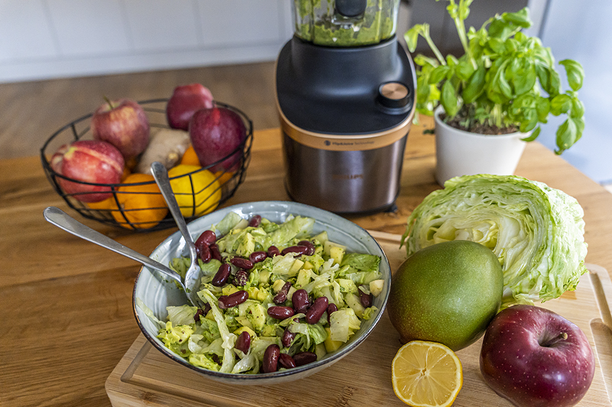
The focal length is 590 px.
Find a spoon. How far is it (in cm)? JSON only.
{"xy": [106, 242], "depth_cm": 54.4}
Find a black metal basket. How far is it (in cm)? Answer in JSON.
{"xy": [117, 209], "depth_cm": 67.1}
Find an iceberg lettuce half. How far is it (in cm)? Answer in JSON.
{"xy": [508, 231], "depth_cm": 57.5}
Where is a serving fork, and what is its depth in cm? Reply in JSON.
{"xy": [185, 232], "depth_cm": 59.1}
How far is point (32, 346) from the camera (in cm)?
57.7
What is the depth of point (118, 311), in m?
0.613
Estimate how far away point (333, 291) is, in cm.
54.6
